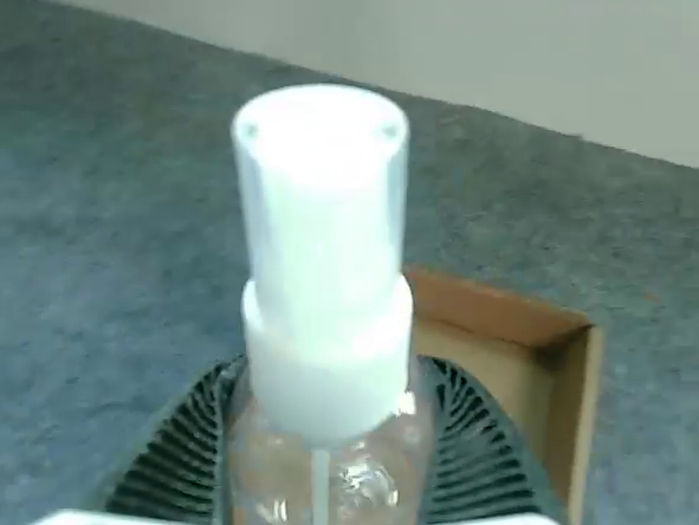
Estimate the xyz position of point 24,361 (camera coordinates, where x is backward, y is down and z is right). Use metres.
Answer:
(-0.296, 0.054, -0.179)

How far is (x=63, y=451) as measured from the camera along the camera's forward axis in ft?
0.887

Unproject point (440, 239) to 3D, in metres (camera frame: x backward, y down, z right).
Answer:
(-0.340, -0.015, 0.058)

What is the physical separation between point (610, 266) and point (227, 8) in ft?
1.096

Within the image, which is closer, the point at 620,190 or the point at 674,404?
the point at 674,404

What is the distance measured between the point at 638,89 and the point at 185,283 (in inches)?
12.32

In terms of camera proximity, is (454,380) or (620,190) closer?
(454,380)

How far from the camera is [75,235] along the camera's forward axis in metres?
0.342

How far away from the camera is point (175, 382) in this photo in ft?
0.949

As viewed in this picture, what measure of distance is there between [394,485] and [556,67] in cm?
32.8

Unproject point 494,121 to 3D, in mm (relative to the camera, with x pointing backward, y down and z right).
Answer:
(-395, -105, 108)

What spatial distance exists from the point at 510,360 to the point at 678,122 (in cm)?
20.5

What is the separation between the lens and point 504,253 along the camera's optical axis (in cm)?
33.4

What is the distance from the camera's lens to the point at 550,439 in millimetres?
265

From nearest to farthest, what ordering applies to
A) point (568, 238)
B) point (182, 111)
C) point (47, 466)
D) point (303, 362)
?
1. point (303, 362)
2. point (47, 466)
3. point (568, 238)
4. point (182, 111)

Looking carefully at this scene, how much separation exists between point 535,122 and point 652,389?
0.668 feet

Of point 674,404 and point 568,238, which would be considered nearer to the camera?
point 674,404

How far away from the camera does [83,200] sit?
0.357 m

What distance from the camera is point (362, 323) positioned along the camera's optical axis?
0.318ft

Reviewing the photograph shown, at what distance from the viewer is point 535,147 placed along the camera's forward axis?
0.382 m

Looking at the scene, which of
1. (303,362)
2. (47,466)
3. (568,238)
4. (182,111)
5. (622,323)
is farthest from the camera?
(182,111)

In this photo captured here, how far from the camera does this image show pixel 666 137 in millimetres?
364

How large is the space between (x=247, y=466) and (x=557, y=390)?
21.7 cm
